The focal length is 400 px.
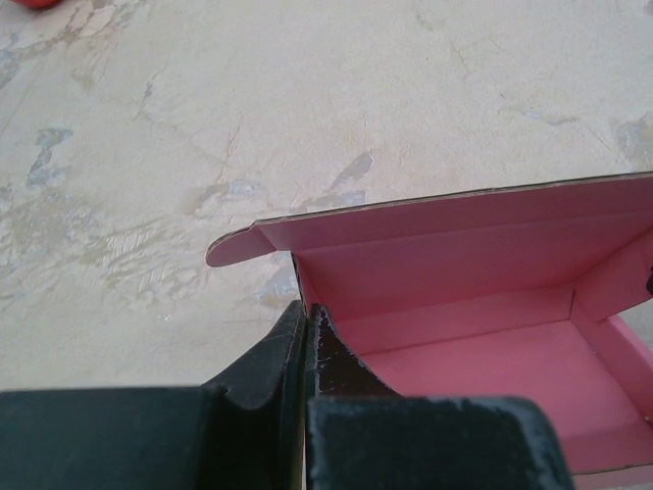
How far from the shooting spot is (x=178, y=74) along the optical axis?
31.8 cm

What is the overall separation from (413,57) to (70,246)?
10.71 inches

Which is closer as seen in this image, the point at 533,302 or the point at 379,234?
the point at 379,234

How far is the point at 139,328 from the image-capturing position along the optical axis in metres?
0.231

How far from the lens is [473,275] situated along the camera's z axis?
0.161 m

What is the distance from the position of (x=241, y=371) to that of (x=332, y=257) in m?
0.055

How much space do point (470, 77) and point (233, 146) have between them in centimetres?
17.1

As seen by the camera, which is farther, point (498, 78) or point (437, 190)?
point (498, 78)

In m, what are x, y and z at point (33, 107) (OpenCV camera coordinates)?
(-0.250, -0.117, 0.328)

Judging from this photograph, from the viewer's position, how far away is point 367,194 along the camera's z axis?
245 millimetres

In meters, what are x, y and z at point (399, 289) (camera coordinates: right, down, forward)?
(0.028, 0.017, 0.166)

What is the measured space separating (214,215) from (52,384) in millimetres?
133

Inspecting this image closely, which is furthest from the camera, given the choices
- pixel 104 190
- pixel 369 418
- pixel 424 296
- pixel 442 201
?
pixel 104 190

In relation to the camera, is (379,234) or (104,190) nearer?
(379,234)

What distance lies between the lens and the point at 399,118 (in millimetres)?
266

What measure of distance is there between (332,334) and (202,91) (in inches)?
10.37

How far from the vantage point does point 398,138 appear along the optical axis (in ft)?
0.852

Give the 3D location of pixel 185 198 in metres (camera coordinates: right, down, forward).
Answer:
(-0.099, -0.033, 0.265)

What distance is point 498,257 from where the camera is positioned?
0.483 ft

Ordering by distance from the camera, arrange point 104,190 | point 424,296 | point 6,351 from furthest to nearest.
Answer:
point 104,190
point 6,351
point 424,296

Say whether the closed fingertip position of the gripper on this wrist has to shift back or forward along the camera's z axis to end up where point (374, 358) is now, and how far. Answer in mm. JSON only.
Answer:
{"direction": "forward", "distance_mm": 47}

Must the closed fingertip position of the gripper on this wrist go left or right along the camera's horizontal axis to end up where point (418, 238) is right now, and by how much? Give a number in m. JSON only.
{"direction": "right", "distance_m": 0.035}

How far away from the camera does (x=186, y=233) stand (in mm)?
253

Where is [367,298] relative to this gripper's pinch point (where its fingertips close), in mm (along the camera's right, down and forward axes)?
(23, -3, 21)

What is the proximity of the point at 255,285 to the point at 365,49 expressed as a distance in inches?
7.74

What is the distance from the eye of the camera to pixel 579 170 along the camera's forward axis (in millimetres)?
231

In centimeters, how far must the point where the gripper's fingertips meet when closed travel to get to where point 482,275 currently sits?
7.2
